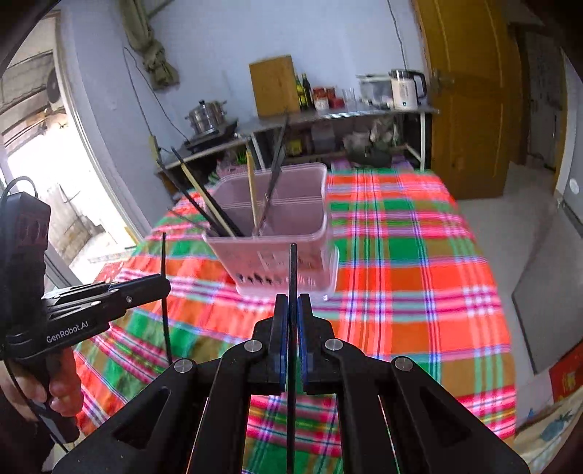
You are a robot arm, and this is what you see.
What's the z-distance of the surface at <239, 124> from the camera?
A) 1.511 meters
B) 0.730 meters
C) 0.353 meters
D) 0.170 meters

A

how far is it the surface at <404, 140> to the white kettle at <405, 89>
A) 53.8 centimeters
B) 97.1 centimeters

A

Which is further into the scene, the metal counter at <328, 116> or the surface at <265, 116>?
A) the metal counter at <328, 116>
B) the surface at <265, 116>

B

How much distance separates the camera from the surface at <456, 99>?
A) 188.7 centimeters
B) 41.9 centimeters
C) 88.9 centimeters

C

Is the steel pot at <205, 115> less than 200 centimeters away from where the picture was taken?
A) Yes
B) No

A

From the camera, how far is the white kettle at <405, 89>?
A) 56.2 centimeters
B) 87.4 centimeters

B

